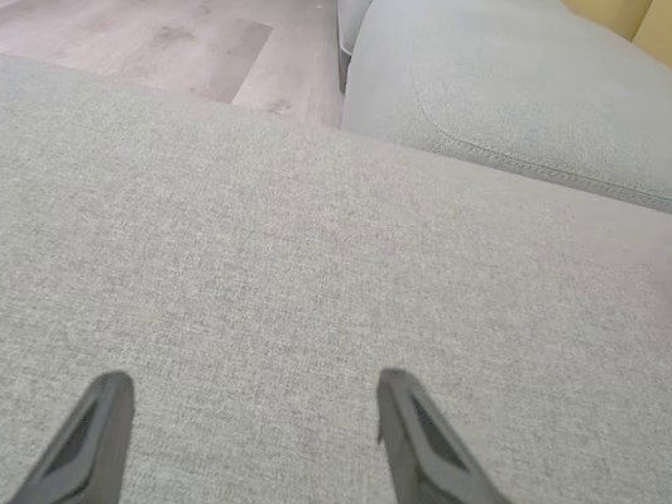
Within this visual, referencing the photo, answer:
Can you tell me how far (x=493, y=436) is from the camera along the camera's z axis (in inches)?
7.63

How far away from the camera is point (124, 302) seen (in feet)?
0.658

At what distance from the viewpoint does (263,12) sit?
96.31 inches

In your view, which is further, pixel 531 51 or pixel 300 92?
pixel 300 92

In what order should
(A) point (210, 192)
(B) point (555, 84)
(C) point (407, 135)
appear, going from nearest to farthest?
(A) point (210, 192)
(C) point (407, 135)
(B) point (555, 84)

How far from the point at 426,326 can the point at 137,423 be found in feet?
0.374

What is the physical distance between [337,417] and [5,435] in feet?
0.309

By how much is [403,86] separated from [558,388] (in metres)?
0.599

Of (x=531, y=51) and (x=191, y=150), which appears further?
(x=531, y=51)

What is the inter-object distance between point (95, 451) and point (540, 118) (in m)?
0.650

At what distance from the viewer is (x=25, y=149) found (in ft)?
0.906

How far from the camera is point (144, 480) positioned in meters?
0.149

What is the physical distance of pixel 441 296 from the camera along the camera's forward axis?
0.253m

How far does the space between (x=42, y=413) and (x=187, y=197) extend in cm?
13.3

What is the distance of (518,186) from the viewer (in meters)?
0.408

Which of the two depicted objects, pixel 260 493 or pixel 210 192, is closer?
pixel 260 493

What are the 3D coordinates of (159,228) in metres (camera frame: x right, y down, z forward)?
(-0.070, -0.010, 0.243)

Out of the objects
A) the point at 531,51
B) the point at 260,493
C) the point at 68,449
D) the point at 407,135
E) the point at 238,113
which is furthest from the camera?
the point at 531,51

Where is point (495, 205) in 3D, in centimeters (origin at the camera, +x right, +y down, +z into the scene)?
(8.4, -2.4, 35.3)

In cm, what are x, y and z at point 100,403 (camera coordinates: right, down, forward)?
(-3.6, 2.3, 9.0)

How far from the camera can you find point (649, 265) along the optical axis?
330 millimetres

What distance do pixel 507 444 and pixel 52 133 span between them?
24.8cm

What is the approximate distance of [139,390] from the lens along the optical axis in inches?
6.77
